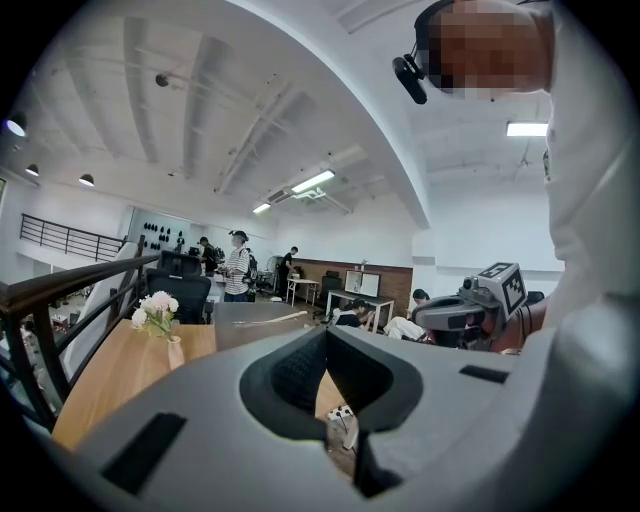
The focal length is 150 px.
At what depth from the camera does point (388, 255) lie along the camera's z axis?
125.31 inches

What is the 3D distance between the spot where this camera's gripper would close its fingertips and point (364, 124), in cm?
117.4

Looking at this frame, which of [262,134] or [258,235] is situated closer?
[262,134]

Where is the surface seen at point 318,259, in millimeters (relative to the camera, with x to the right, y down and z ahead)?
(-94, 164, 4432)

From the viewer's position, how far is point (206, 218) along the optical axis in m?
4.773

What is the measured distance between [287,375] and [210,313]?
5.521ft

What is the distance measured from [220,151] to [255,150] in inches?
42.67

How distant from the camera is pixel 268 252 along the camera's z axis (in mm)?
5686

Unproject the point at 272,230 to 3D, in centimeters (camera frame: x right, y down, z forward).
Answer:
(-206.9, -99.0, 613.8)

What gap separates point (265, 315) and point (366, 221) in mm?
3447

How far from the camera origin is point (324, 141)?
2.403 m

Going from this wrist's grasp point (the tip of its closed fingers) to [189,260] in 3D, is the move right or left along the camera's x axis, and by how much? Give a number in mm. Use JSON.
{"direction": "left", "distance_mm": 974}

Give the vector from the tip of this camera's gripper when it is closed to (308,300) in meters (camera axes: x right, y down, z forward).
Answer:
(-0.407, 1.360, 4.336)

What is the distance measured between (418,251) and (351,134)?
2422 millimetres

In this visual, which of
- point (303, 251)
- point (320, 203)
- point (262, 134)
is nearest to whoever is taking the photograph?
point (262, 134)

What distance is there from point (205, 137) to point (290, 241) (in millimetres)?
3971

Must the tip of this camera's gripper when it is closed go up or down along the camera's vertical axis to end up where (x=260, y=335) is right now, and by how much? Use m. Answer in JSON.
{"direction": "down", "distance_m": 0.256}

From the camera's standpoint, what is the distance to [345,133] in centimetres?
215.2

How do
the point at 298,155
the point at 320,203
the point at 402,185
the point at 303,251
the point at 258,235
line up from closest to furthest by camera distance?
the point at 402,185
the point at 298,155
the point at 320,203
the point at 303,251
the point at 258,235

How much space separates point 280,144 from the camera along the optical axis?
102.05 inches

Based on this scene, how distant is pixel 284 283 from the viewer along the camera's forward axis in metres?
4.288

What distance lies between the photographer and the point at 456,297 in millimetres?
208

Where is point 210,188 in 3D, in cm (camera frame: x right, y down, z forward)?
(-418.9, -247.3, 468.1)

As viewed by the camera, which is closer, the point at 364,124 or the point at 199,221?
the point at 364,124

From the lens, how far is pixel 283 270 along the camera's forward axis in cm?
429.3

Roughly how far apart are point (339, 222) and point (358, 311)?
8.381 ft

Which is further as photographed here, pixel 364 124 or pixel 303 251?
pixel 303 251
